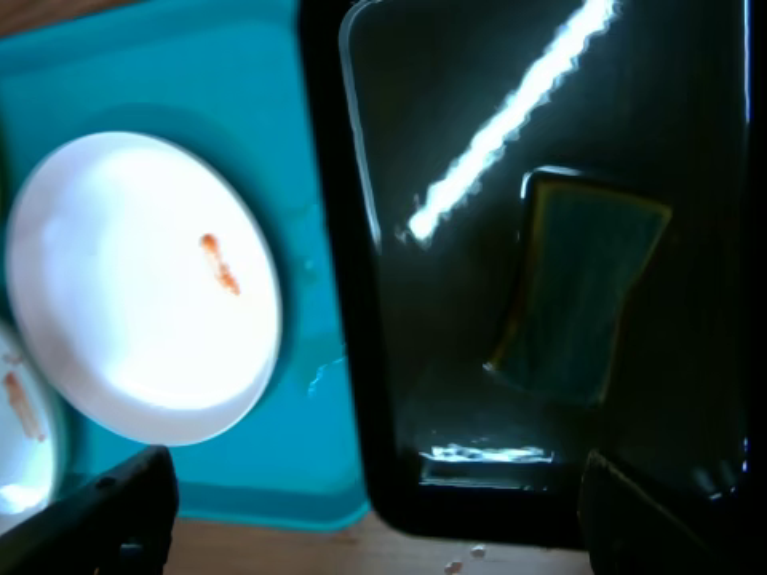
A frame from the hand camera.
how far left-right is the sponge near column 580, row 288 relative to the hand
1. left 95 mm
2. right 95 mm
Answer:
2. right 95 mm
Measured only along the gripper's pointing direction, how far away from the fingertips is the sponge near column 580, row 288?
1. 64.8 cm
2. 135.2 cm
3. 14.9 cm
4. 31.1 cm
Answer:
3. 14.9 cm
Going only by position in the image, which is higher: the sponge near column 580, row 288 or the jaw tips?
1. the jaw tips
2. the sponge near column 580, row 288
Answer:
2. the sponge near column 580, row 288
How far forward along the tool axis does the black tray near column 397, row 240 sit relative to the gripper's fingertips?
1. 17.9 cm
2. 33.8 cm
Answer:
1. 17.9 cm
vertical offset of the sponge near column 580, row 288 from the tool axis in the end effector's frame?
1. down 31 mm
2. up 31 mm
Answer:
1. down 31 mm
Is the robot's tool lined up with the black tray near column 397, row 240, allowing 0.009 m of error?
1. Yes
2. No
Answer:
2. No
